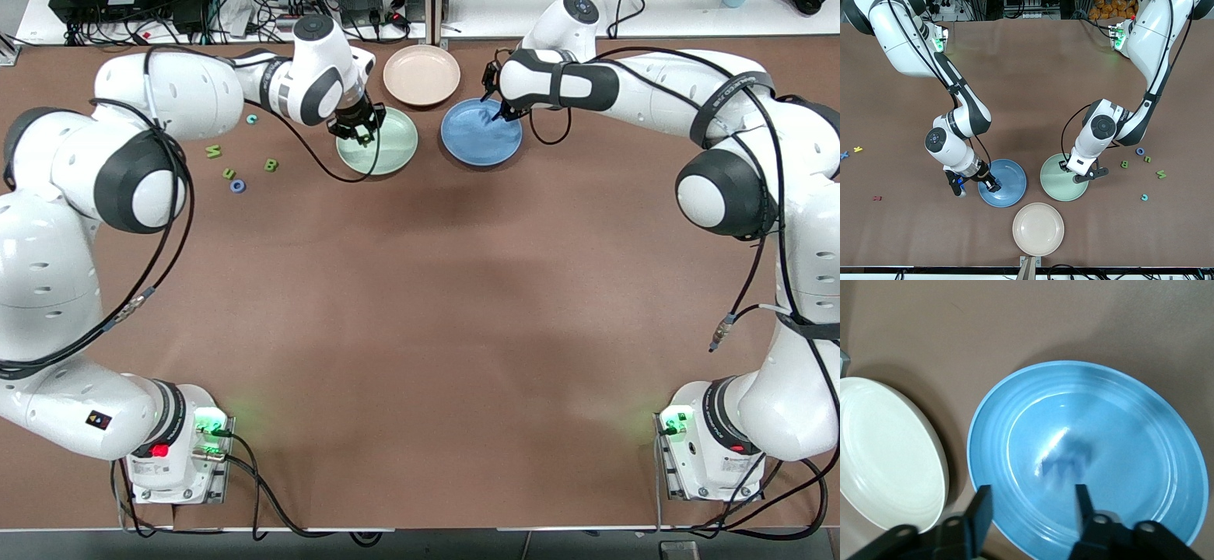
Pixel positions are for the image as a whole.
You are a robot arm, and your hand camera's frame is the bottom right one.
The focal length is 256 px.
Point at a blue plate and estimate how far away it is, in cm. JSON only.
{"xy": [1134, 441], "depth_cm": 20.6}
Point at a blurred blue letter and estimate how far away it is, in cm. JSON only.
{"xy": [1065, 460], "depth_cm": 23.2}
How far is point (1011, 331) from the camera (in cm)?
22.1
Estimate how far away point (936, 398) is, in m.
0.27
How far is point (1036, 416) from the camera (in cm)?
22.7
